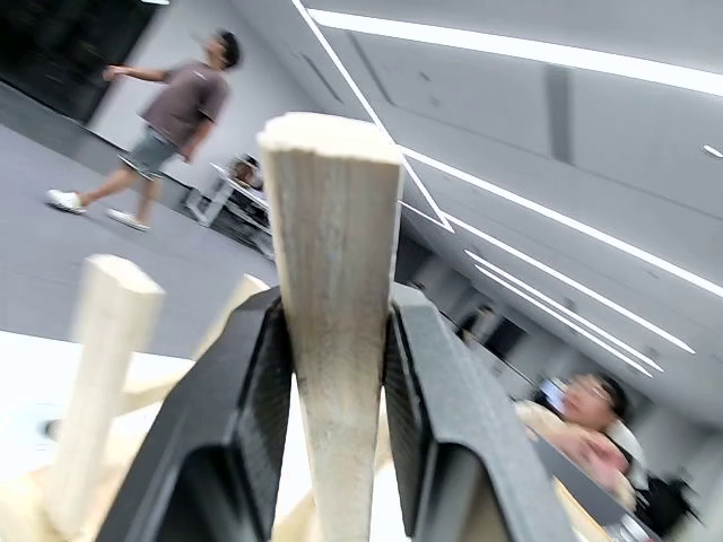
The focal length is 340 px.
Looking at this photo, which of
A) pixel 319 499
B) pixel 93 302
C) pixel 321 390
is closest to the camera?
pixel 321 390

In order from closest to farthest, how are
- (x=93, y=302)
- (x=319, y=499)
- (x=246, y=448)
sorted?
(x=246, y=448) < (x=319, y=499) < (x=93, y=302)

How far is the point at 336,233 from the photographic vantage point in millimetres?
64

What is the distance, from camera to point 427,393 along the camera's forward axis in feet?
0.20

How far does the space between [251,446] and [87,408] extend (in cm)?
15.4

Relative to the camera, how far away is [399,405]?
0.232 feet

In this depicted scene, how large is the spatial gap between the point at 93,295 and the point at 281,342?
0.397ft

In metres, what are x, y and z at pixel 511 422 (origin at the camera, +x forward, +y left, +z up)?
(0.060, -0.027, -0.025)

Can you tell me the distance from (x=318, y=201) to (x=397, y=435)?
5.2 centimetres

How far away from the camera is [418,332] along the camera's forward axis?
71 millimetres

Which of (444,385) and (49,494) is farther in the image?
(49,494)

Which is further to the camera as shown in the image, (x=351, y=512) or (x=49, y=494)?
(x=49, y=494)

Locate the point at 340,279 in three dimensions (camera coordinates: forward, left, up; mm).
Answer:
(68, 3, 1)

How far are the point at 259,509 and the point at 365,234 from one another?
0.184 feet

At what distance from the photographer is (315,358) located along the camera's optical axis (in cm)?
7.9

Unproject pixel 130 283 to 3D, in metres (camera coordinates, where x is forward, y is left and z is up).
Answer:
(0.143, 0.095, 0.000)

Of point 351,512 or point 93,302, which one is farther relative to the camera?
point 93,302

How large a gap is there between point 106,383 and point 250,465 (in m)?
0.14

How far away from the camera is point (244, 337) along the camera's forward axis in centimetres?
7.1

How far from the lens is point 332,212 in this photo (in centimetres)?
6.3

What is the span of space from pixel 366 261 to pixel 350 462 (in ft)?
0.21

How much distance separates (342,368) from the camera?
0.08 meters

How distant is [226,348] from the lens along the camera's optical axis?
0.224 feet
